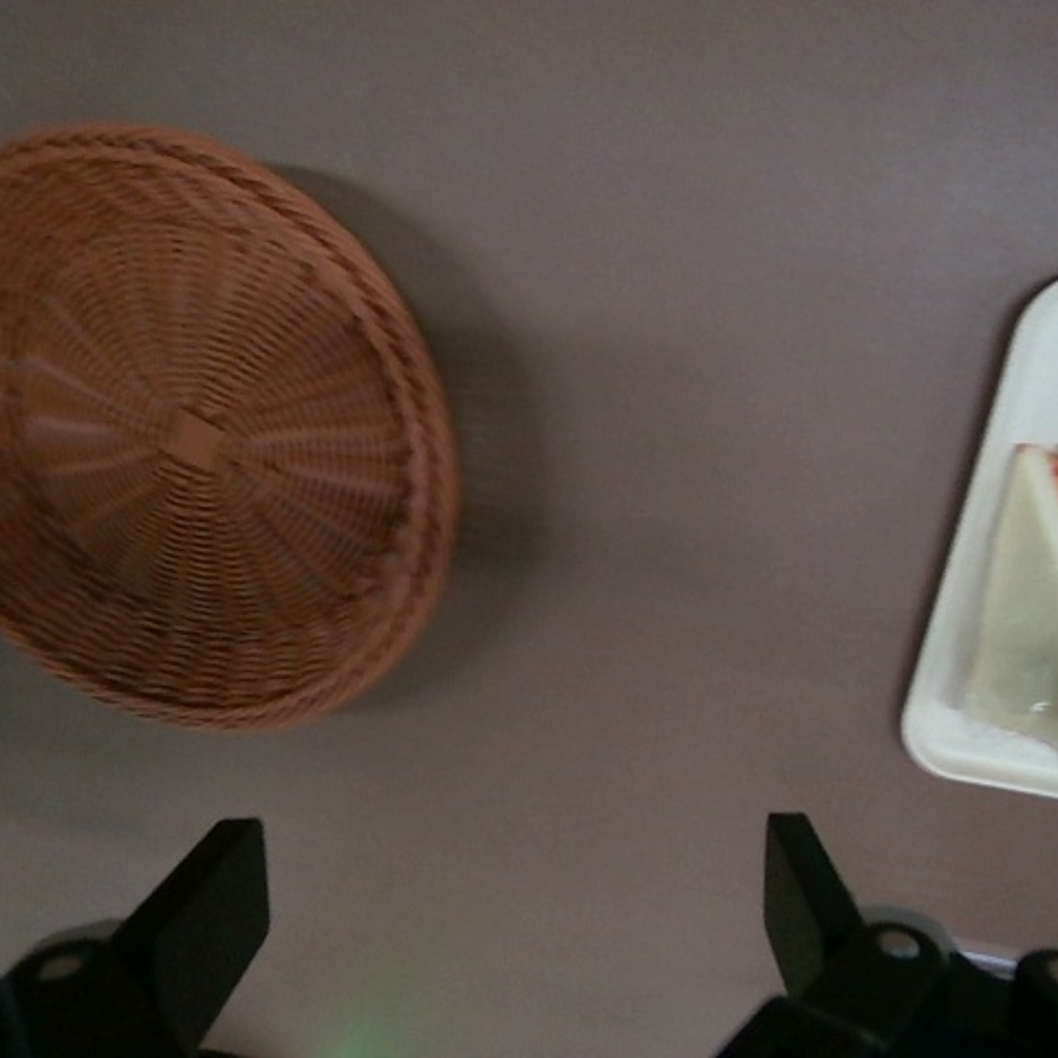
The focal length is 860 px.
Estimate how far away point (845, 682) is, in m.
0.462
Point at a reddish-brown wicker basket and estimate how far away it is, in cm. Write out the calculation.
Position in the image: (186, 468)
Edges: (186, 135), (186, 724)
Span in the image = 724 - 135 = 589 px
Actual span ~ 28.7 cm
Depth = focal length * actual span / span in the image = 860 * 28.7 / 589 = 41.9 cm
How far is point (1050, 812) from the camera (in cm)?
47.3
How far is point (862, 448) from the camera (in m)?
0.420
